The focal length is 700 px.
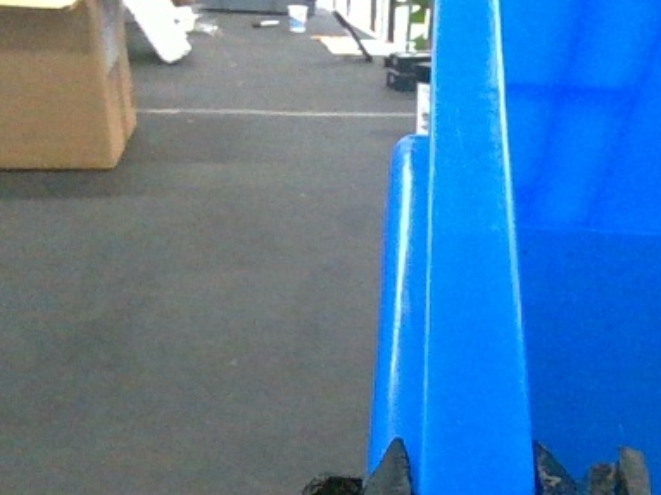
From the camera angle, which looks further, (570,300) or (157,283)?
(157,283)

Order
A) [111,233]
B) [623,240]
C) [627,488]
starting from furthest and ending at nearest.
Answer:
[111,233], [623,240], [627,488]

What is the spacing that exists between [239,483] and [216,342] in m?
0.208

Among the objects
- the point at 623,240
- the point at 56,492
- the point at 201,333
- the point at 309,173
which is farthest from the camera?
the point at 309,173

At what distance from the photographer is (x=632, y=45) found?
0.234m

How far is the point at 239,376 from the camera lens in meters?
0.623

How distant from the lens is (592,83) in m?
0.247

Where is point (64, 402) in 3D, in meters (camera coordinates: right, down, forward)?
(-0.217, 0.129, 0.591)

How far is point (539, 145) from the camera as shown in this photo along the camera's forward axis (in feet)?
0.889

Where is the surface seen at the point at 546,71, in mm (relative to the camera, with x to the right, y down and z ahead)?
(76, -62, 246)

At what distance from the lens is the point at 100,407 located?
1.918 feet

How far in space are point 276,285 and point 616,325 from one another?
21.43 inches

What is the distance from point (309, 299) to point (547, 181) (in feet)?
1.623

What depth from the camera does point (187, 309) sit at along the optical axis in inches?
29.14

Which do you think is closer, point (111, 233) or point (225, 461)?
point (225, 461)

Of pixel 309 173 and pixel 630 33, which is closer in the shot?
pixel 630 33

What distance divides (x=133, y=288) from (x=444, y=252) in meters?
0.713

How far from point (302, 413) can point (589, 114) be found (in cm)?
38.1

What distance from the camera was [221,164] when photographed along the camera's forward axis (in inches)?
45.82

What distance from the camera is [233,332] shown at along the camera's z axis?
698 millimetres

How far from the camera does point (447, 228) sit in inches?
4.37

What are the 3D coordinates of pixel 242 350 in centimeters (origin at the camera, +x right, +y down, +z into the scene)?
(-8.2, 9.8, 66.5)

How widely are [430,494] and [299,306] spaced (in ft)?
2.192
